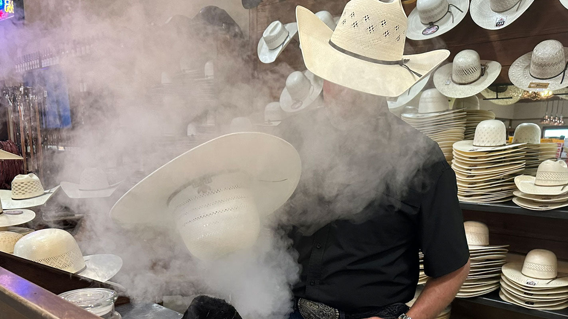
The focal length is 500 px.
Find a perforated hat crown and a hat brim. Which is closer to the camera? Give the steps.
Perforated hat crown: pixel (372, 28), depth: about 132.4 cm
Hat brim: pixel (215, 160), depth: about 84.4 cm
Depths: 84.4 < 132.4
Closer: hat brim
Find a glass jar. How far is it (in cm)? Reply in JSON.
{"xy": [95, 302], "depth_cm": 100.6}
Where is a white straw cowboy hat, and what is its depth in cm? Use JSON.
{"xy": [215, 191], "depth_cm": 87.6}
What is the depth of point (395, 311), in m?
1.393
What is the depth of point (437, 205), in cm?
132.1
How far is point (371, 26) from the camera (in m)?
1.323
